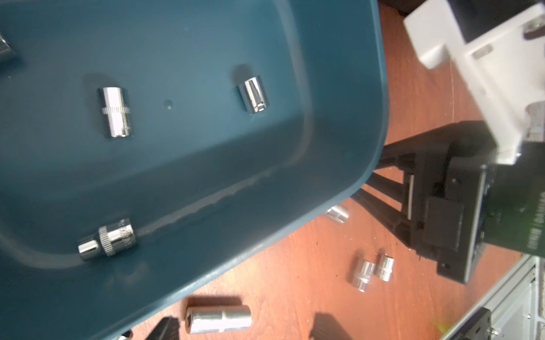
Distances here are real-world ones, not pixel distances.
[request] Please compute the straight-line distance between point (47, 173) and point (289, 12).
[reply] The distance of point (47, 173) from point (289, 12) is about 7.5 inches.
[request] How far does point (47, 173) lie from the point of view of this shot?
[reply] From the lens, point (47, 173) is about 4.9 inches away.
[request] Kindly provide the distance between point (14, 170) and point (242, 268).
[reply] The distance of point (14, 170) from point (242, 268) is about 6.1 inches.
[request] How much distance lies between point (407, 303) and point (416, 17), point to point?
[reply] distance from point (407, 303) to point (416, 17) is roughly 12.3 inches
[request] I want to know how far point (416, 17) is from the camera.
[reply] From the viewpoint of this photo, point (416, 17) is 5.8 inches away.
